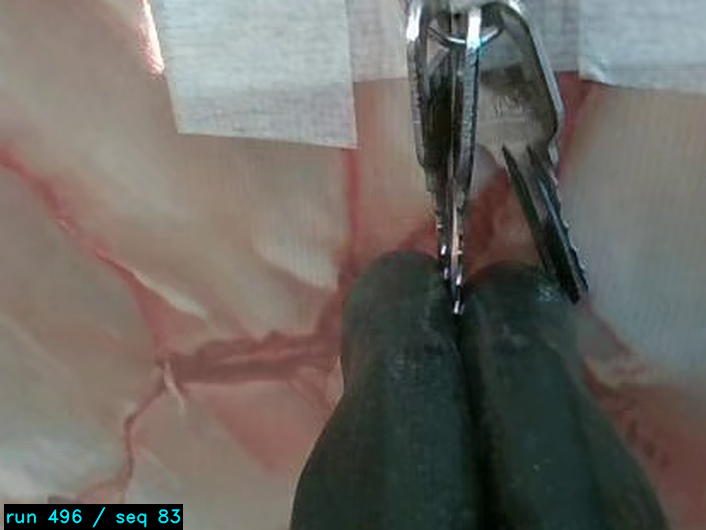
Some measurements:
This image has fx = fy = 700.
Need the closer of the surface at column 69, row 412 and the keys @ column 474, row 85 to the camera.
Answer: keys @ column 474, row 85
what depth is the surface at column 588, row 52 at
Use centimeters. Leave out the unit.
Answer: 8.9
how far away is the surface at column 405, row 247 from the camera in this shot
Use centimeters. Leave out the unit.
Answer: 11.4
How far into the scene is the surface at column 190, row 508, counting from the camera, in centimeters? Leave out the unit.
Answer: 18.2
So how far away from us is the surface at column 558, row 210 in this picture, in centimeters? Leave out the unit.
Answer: 10.0
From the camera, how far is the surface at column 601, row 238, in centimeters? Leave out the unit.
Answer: 10.2
